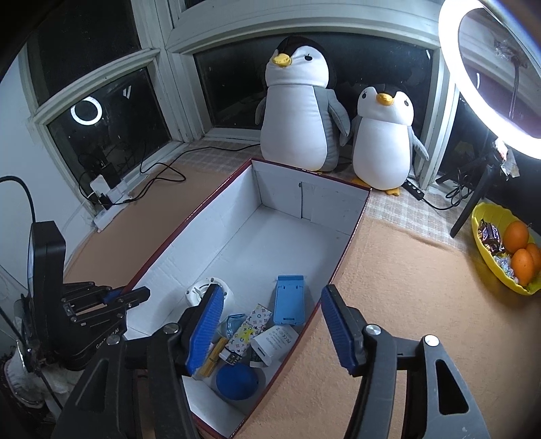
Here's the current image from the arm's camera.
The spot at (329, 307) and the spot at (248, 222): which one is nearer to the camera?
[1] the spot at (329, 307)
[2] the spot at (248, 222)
1

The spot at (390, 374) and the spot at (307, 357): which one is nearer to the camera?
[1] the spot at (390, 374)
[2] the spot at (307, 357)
1

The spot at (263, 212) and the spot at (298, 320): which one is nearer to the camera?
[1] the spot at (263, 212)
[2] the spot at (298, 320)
2

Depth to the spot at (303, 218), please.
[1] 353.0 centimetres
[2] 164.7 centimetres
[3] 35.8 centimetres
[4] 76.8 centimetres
3

